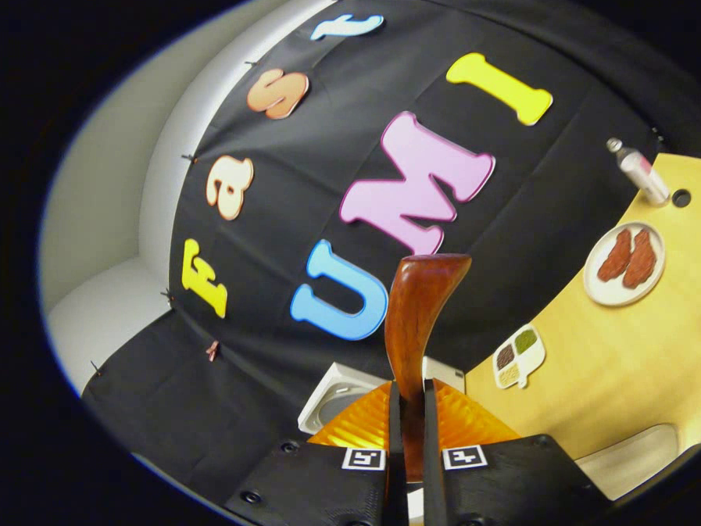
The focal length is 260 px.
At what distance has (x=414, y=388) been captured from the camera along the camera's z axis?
4.24 inches

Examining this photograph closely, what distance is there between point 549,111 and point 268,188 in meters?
0.856

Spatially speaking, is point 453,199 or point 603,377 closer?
point 603,377

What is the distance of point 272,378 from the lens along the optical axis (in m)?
0.868

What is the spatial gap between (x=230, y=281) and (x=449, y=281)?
3.038 ft

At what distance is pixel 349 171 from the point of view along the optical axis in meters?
0.633

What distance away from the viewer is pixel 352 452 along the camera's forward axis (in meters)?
0.063

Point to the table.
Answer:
[659,357]

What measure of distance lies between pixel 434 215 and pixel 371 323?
411 millimetres

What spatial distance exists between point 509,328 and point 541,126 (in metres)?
0.666

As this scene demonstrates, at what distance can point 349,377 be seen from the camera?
38.8 cm

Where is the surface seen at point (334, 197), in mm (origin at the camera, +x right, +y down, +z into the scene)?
(-51, -202, 670)

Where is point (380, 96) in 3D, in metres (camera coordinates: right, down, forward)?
(0.045, -0.516, 0.542)

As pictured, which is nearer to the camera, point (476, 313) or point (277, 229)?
point (476, 313)

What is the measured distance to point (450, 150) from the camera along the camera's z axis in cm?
52.4

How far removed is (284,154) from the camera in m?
0.686

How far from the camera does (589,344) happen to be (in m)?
0.278

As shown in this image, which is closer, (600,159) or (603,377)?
(603,377)
